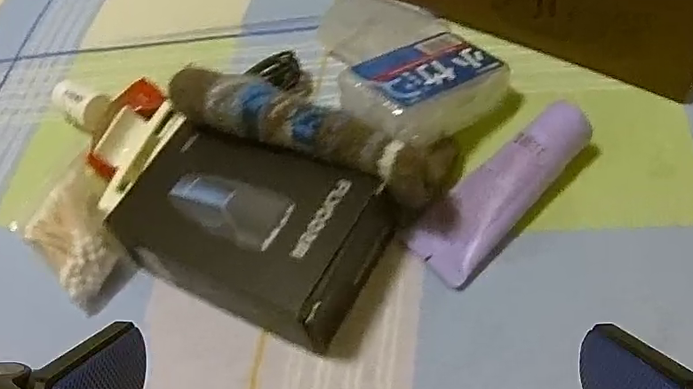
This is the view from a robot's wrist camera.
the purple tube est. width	0.03m
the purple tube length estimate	0.11m
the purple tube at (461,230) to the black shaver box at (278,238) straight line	0.09m
